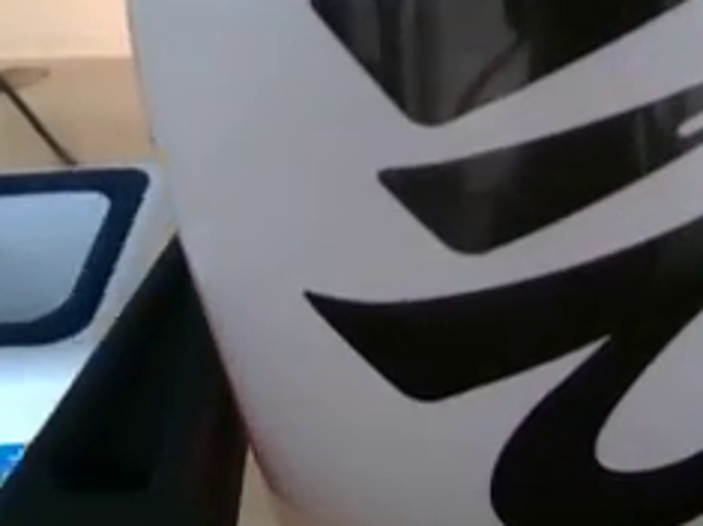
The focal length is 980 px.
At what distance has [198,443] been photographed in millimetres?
88

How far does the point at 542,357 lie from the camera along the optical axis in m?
0.071

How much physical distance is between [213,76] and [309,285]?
0.056 feet

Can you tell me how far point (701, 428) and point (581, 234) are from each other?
0.069 feet

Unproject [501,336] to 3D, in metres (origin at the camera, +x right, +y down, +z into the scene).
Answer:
(0.011, 0.005, 0.070)

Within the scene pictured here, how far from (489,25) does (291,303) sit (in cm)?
2.8

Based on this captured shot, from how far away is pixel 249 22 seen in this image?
0.215 ft

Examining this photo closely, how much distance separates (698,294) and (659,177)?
0.010 m

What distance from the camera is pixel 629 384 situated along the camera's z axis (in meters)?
0.071

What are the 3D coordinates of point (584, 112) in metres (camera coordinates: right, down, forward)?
(0.015, -0.010, 0.061)

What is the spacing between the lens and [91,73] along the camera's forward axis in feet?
2.195

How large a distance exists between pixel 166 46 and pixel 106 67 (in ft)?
2.093

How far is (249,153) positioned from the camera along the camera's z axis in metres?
0.071

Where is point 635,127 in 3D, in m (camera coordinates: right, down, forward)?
(0.019, -0.009, 0.061)

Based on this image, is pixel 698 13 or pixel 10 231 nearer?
pixel 698 13

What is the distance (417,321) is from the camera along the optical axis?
0.235ft

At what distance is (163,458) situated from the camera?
8.6 cm

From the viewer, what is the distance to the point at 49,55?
0.703 meters

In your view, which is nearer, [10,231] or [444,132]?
[444,132]
